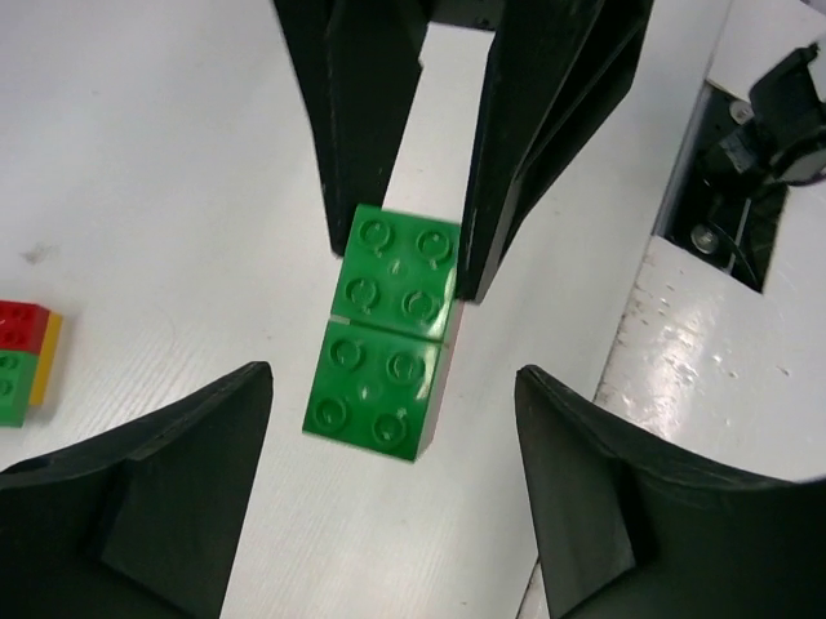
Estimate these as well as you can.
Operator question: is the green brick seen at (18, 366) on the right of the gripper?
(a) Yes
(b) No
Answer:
b
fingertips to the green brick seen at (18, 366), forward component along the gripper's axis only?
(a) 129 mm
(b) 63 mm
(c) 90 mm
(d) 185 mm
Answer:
c
